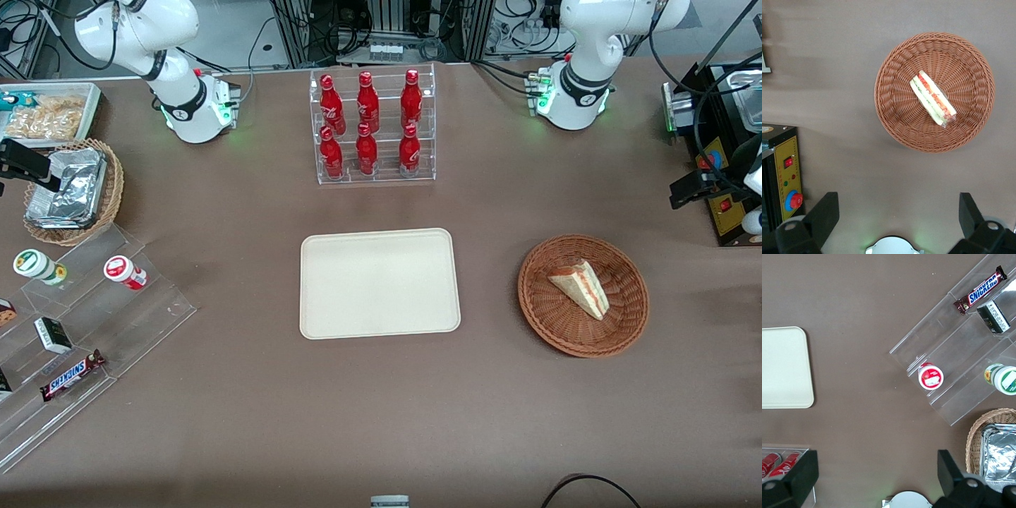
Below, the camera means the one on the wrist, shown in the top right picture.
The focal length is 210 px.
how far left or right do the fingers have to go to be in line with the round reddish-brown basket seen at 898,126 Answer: 1.2 inches left, roughly.
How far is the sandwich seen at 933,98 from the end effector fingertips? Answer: About 13.0 inches from the sandwich seen at 933,98.
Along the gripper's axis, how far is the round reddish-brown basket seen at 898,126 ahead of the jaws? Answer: Estimated 15.5 inches.
